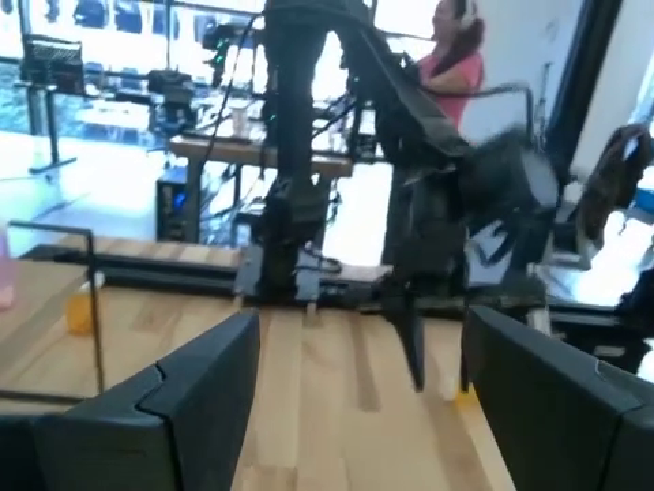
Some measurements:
Input: Taking 140 cm as the threshold, is the surface at [218, 299] beyond it from the camera?
A: Yes
B: No
Output: B
Input: Taking 290 cm as the threshold, is the surface at [104, 122] beyond it from the camera?
A: No
B: Yes
Output: B
Input: Taking 90 cm as the threshold, is the surface at [616, 141] beyond it from the camera?
A: No
B: Yes
Output: B
